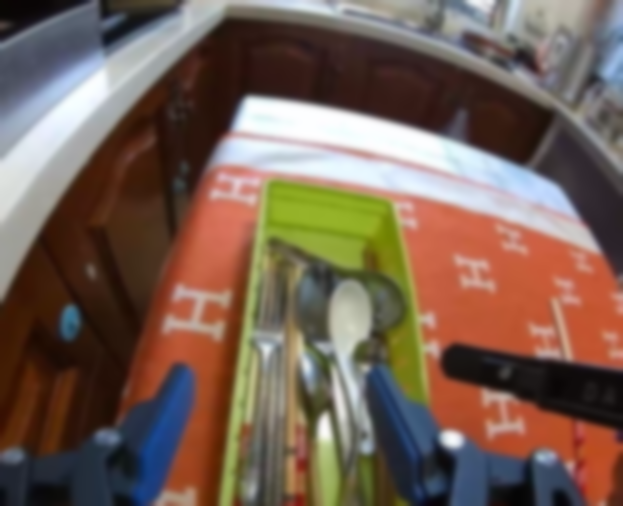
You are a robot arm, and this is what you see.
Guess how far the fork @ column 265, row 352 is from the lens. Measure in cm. 22.7 centimetres.
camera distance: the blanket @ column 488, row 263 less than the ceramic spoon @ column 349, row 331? No.
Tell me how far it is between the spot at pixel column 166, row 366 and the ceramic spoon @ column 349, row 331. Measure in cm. 13.2 centimetres.
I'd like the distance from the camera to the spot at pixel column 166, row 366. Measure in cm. 21.1 centimetres.
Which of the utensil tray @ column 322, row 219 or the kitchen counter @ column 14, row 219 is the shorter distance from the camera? The kitchen counter.
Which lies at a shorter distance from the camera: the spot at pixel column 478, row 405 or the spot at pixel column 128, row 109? The spot at pixel column 478, row 405.
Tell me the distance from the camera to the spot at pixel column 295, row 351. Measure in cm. 23.6 centimetres.
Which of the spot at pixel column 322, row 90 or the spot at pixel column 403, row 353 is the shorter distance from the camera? The spot at pixel column 403, row 353.
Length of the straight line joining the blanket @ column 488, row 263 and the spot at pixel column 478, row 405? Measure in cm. 17.4 centimetres.
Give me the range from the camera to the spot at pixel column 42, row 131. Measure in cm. 21.3 centimetres.
